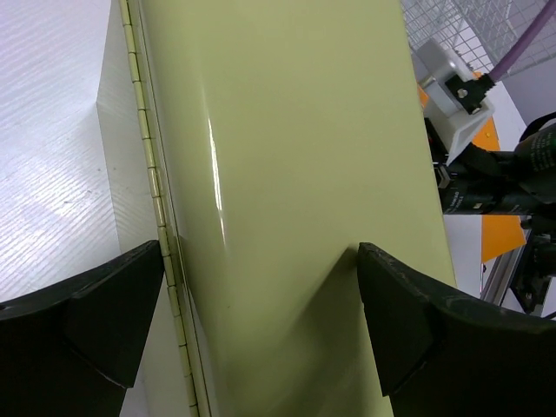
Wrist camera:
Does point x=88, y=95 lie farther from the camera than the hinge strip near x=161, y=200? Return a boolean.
True
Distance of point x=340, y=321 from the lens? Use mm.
141
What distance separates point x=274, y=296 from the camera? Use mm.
130
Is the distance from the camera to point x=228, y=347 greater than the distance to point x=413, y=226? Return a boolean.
False
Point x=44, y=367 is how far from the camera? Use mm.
71
